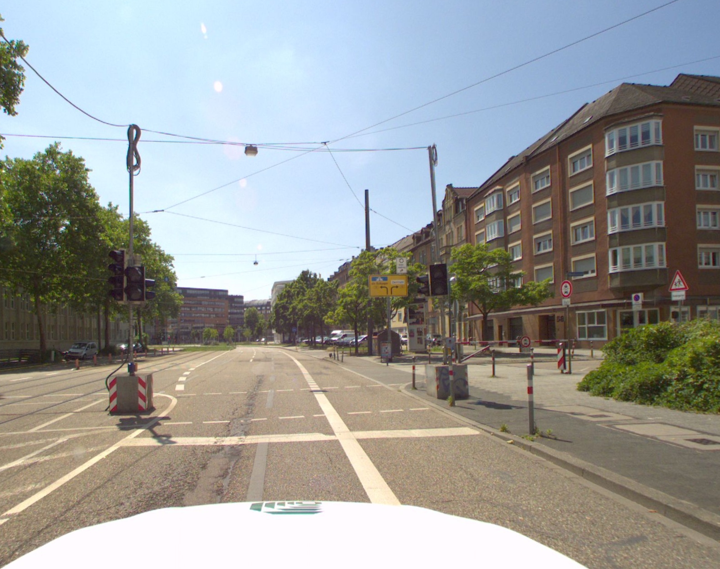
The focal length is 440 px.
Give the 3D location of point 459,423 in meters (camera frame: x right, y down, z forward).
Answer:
(1.64, 2.39, 7.86)

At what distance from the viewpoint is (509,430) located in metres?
7.08

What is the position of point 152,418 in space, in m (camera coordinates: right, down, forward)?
(-4.11, 2.58, 7.88)

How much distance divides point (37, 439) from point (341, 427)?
4.89 m

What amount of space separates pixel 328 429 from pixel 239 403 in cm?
366

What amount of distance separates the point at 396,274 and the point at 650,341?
1577 centimetres

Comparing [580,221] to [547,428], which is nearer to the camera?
[547,428]

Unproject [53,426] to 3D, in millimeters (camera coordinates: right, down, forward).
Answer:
(-5533, 2506, 6890)

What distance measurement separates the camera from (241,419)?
791cm

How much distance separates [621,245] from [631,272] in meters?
1.98

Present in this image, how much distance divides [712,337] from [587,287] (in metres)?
29.7

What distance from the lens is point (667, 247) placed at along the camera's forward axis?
33.8 meters

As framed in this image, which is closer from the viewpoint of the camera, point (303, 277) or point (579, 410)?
point (579, 410)

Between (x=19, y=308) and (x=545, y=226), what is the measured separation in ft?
180

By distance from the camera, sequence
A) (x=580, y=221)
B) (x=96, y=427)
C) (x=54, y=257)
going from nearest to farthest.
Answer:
(x=96, y=427) < (x=54, y=257) < (x=580, y=221)

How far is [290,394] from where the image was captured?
454 inches

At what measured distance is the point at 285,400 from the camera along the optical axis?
10.5 metres

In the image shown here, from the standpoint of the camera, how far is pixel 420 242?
6973 cm

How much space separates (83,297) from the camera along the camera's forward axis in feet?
130

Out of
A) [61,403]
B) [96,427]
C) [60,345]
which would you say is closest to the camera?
[96,427]

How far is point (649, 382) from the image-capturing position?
9.33 meters

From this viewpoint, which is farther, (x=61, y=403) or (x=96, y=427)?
(x=61, y=403)

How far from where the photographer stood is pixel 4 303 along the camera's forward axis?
42334 millimetres
